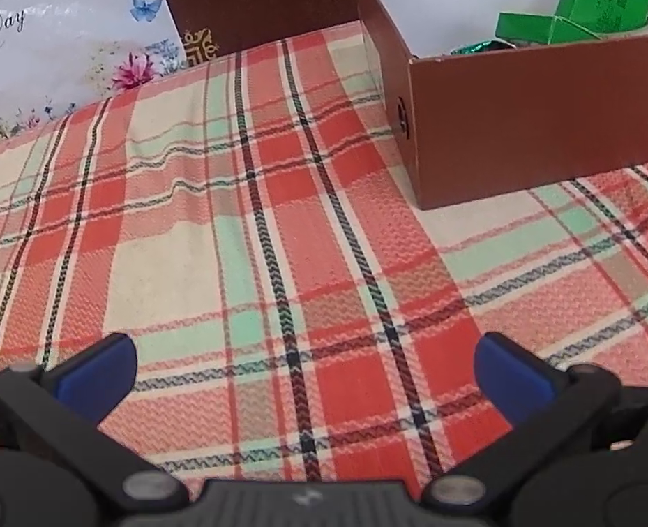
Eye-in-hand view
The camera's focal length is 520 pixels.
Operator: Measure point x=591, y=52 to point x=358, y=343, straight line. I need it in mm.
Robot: 195 mm
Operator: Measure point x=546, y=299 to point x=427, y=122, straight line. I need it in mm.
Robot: 111 mm
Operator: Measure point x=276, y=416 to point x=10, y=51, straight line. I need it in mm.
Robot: 504 mm
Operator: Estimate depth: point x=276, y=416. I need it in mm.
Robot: 237 mm
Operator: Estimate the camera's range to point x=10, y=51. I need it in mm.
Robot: 470 mm
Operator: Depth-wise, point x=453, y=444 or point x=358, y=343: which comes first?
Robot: point x=453, y=444
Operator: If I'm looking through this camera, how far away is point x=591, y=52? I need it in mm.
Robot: 231 mm
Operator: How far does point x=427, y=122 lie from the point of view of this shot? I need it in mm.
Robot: 264 mm
